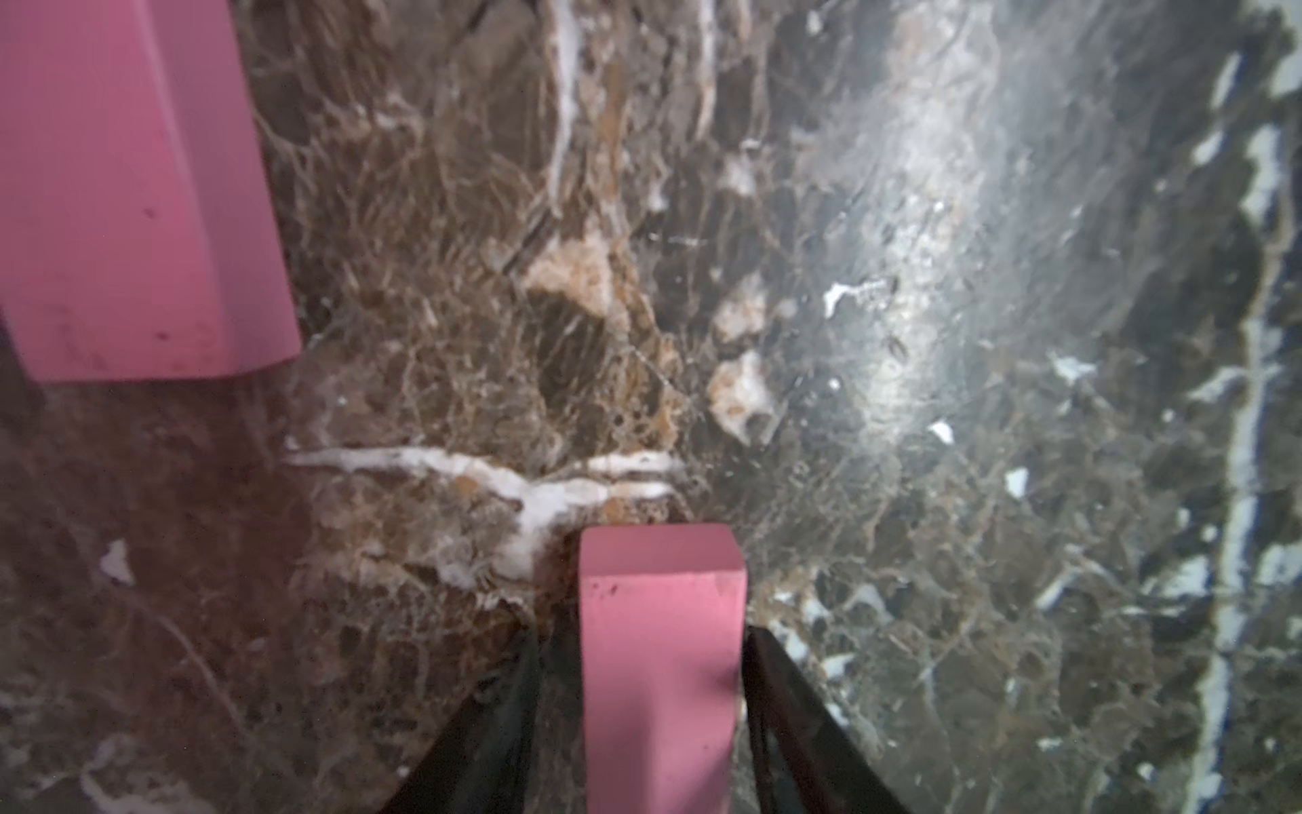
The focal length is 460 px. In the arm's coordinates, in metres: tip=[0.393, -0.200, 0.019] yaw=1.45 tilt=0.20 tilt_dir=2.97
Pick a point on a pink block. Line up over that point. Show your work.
Pink block: pixel (662, 578)
Where the gripper would land: (640, 652)
Error right in the picture ≈ 0.004 m
Error up in the picture ≈ 0.028 m
Picture right, in the arm's axes = (cos(yaw), sin(yaw)) = (cos(1.45), sin(1.45)) = (0.121, 0.993)
Picture up, in the arm's axes = (-sin(yaw), cos(yaw)) = (-0.993, 0.121)
Move = error right × picture right + error up × picture up = 0.004 × (0.121, 0.993) + 0.028 × (-0.993, 0.121) = (-0.027, 0.007) m
New position = tip + move = (0.393, -0.200) + (-0.027, 0.007) = (0.366, -0.193) m
Distance to move = √((-0.027)² + 0.007²) = 0.028 m
Lined up before moving (within 0.02 m)? 0.028 ≥ 0.02, so no
